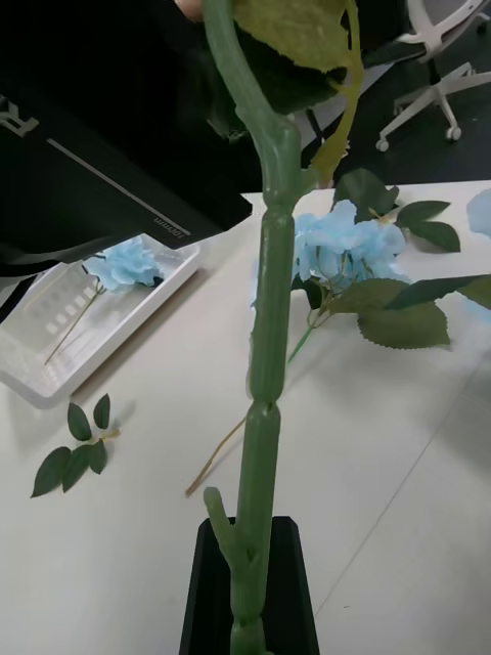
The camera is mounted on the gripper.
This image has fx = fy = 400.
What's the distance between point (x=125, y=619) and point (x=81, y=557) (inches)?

Somewhere around 3.7 inches.

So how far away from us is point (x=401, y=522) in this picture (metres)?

I'd estimate 0.266 metres.

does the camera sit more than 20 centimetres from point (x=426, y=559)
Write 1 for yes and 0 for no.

1

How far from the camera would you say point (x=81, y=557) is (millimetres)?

393 millimetres or so.

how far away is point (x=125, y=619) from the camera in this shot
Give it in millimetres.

Roughly 323 millimetres.

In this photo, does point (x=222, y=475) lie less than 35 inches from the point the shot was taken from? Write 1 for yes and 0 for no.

1

